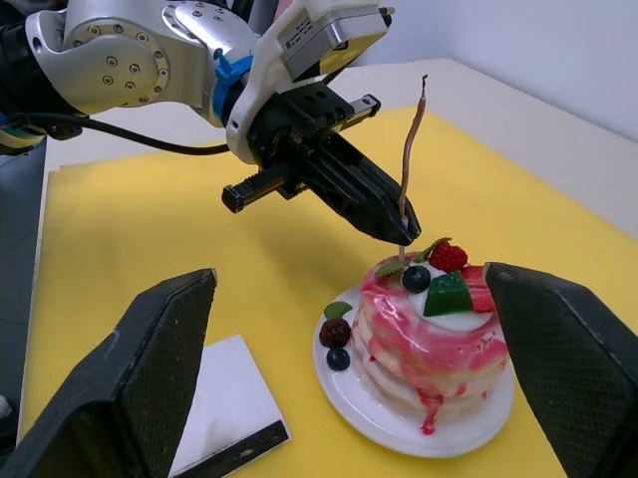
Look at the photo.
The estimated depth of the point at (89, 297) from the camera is 28 centimetres.
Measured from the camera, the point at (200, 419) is 21 centimetres away.
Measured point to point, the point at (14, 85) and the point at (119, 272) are 14 centimetres apart.
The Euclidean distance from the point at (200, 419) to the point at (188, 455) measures 2 centimetres.
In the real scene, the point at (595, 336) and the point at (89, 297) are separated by 30 centimetres, point to point.
